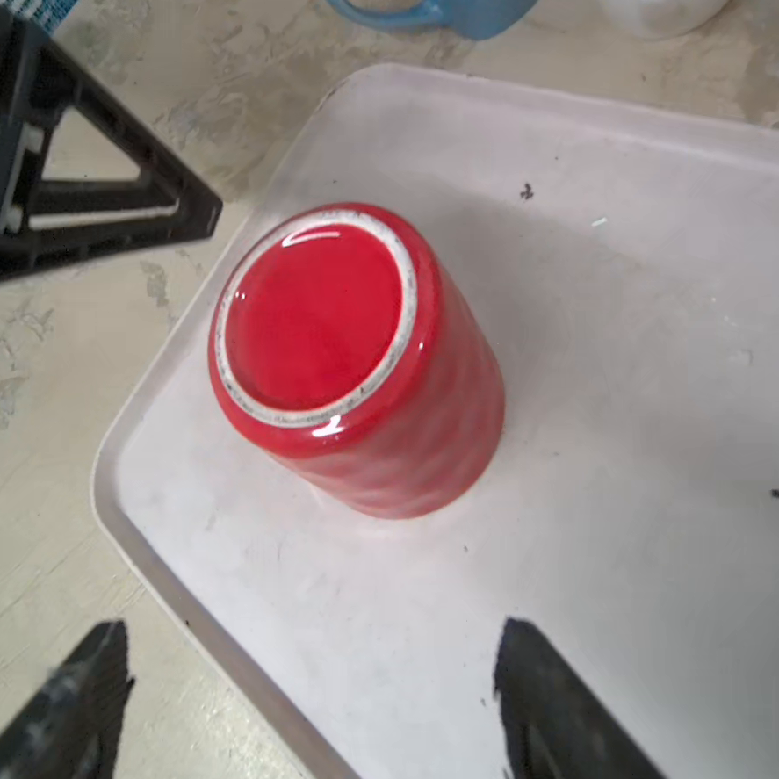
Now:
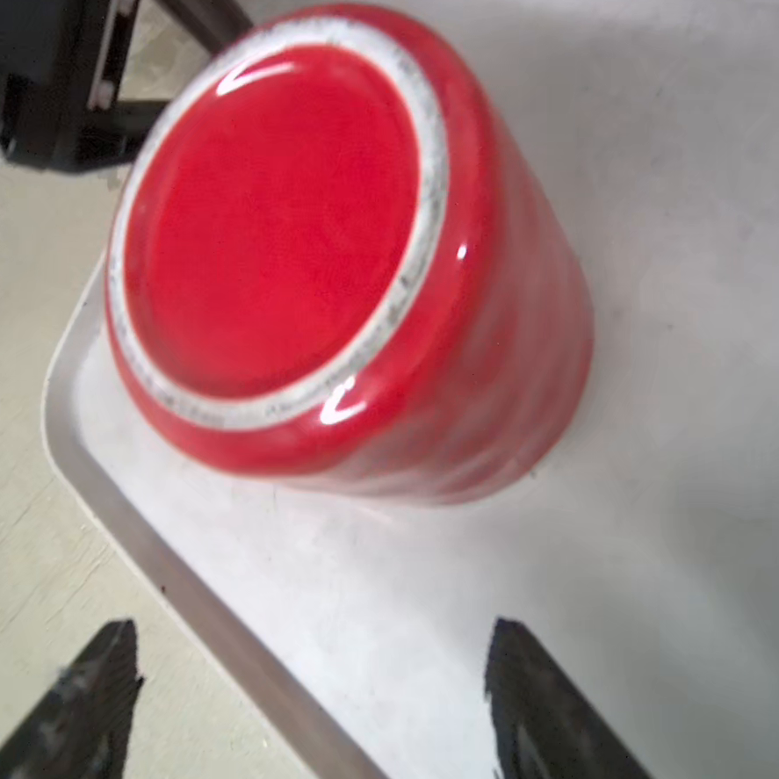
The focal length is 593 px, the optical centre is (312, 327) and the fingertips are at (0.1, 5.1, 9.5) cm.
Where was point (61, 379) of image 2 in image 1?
[109, 453]
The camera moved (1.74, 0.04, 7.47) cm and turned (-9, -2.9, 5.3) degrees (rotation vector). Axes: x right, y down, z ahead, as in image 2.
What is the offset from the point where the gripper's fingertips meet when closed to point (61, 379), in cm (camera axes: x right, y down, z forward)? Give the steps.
Match in image 1: (109, 453)
Lens distortion: small
Corrected for the turn = (109, 453) rotated by (9, 2.9, -5.3) degrees = (154, 373)
Parallax in x = 154 - 61 = 93 px
Pixels from centre = 154 - 312 = -158 px
Depth = (focal length · move right - pixels from centre · move ahead) / parallax = (593 · 1.74 - (-158) · 7.47) / 93 = (1031.82 - (-1180.26)) / 93 = 2212.08 / 93 = 23.8 cm
Right of the camera = (x - centre x) · depth / focal length = (61 - 312) · 23.8 / 593 = -10.1 cm
Down from the camera = (y - centre y) · depth / focal length = (379 - 327) · 23.8 / 593 = 2.1 cm
From the fingertips = (right, down, depth) - fingertips = (-10.1, 2.1, 23.8) - (0.1, 5.1, 9.5) = (-10.2, -3.0, 14.3) cm
Between the fingers? no
